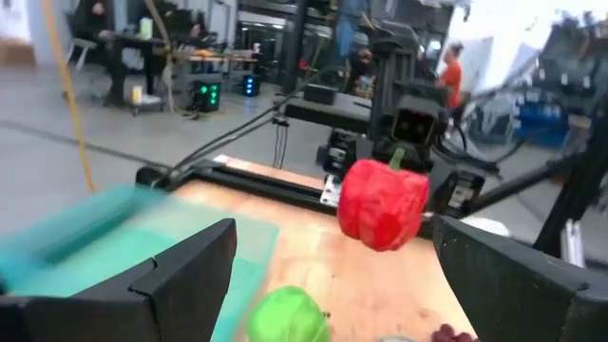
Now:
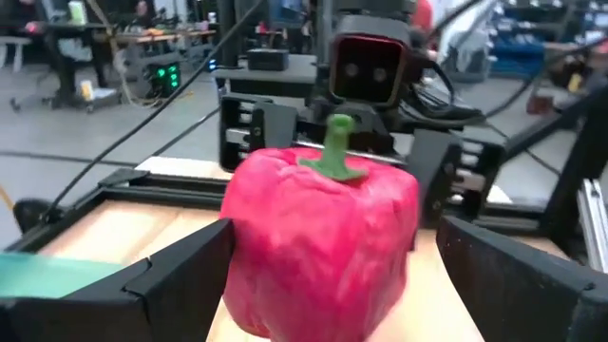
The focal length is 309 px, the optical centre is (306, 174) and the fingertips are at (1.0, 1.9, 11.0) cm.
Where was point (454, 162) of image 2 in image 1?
[454, 182]
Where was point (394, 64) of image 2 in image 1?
[429, 124]
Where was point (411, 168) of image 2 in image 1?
[429, 178]
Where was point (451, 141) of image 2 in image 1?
[454, 169]
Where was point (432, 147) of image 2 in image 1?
[442, 170]
